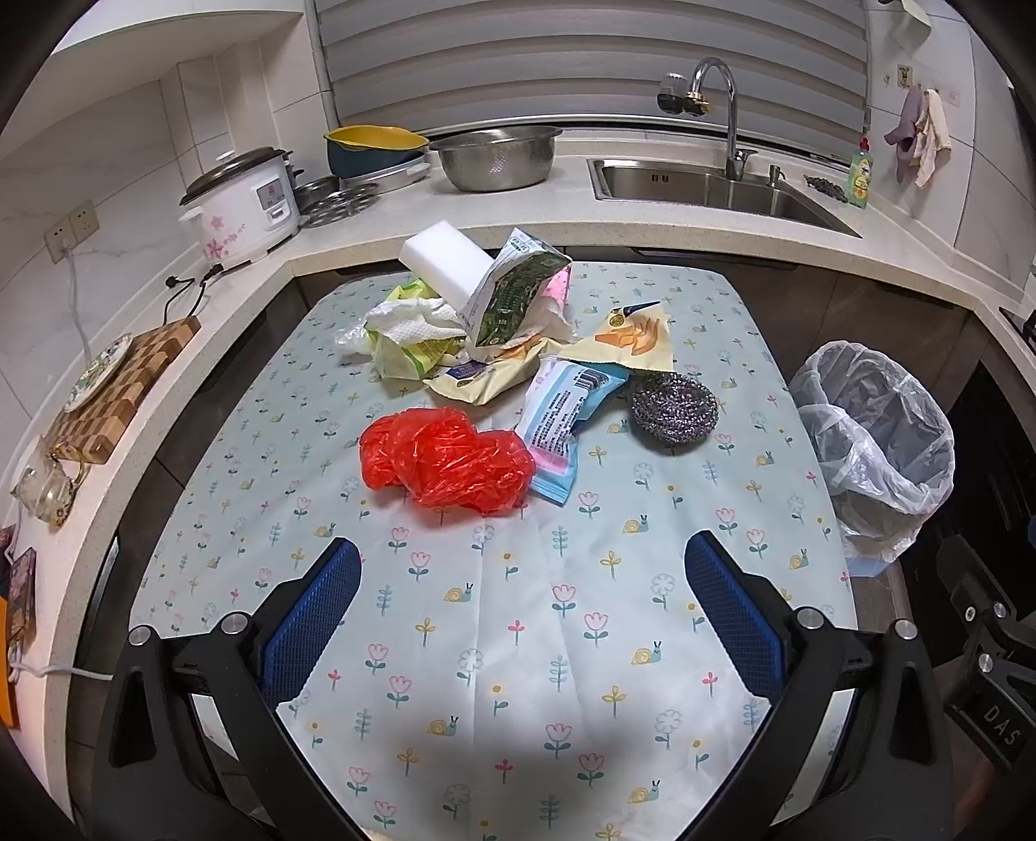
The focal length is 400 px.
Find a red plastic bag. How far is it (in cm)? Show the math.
Position in the image: (426, 451)
Endpoints: (440, 505), (453, 408)
Span in the image = √((453 − 440)² + (505 − 408)²) = 98 px
Real span ≈ 6.9 cm
Depth = focal length × real span / span in the image = 400 × 6.9 / 98 = 28.2 cm
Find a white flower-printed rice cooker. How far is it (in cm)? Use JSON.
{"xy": [243, 211], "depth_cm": 55.9}
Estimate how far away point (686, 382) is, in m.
0.33
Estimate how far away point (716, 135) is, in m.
0.83
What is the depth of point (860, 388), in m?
0.42
